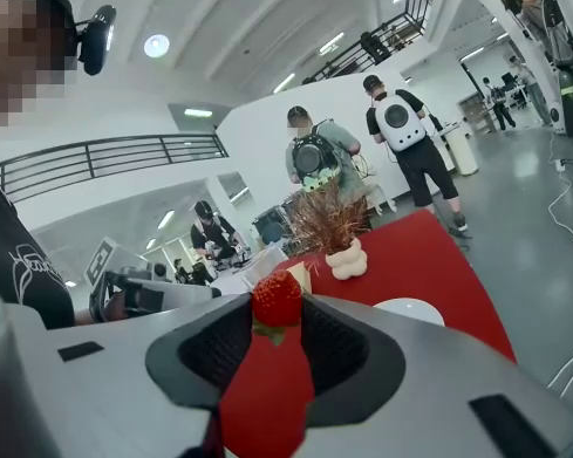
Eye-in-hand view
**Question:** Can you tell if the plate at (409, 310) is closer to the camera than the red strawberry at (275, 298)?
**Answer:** no

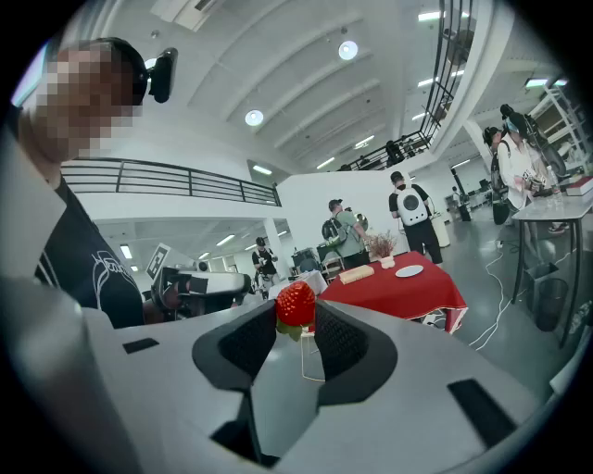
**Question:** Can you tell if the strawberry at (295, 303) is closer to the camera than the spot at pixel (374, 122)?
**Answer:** yes

